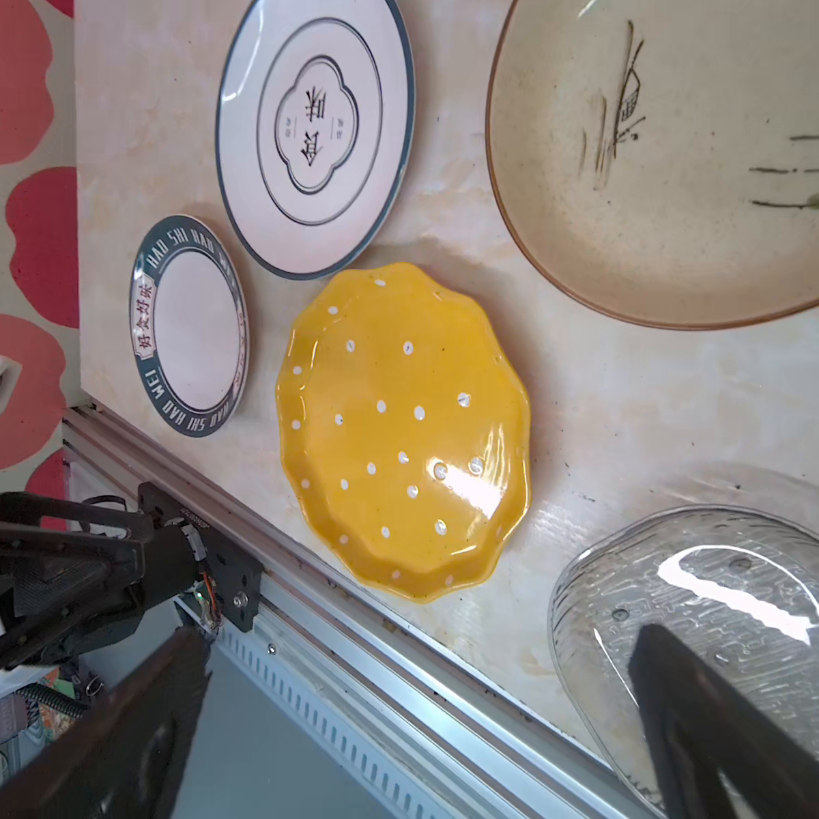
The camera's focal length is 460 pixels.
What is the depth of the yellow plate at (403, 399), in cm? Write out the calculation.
Real span ~ 19.5 cm
Opposite edges: (391, 265), (419, 601)
Apparent span = sqrt((419 - 391)**2 + (601 - 265)**2) = 337 px
Distance from the camera = focal length * real span / apparent span = 460 * 19.5 / 337 = 26.6 cm
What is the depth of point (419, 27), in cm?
26.4
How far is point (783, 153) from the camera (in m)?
0.177
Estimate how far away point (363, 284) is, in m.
0.285
